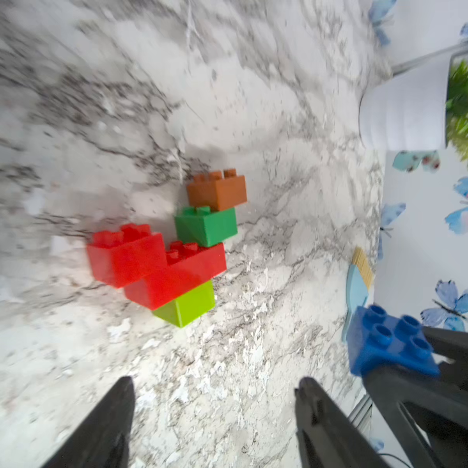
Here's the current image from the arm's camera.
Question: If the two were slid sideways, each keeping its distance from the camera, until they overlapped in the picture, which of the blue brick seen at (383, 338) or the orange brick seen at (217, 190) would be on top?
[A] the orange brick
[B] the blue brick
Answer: [B] the blue brick

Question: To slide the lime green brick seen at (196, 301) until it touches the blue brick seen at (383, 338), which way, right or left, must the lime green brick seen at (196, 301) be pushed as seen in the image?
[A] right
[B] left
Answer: [A] right

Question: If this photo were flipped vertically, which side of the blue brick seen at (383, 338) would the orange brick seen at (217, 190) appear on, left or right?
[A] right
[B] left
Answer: [B] left

